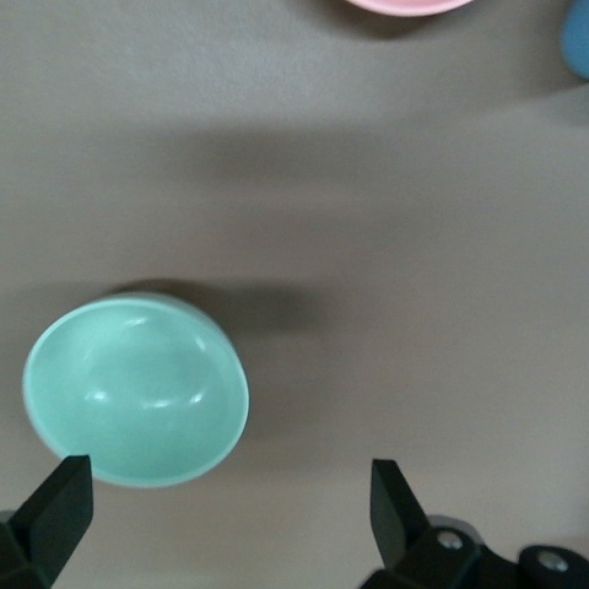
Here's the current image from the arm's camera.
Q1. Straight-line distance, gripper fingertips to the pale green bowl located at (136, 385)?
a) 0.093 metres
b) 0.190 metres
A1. b)

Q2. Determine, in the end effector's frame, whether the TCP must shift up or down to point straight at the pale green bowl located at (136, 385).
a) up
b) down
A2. b)

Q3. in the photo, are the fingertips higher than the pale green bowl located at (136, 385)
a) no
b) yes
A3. a)

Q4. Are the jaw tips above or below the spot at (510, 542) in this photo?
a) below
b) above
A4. b)

